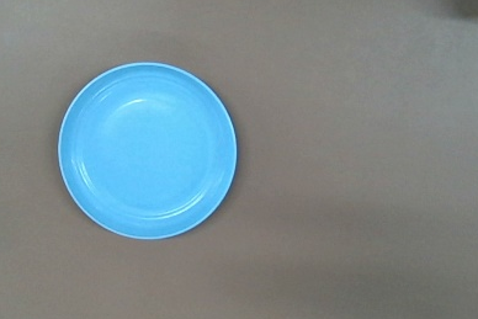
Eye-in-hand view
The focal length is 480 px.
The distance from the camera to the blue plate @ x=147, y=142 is 21.6 inches.
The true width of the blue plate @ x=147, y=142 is 7.8 inches.
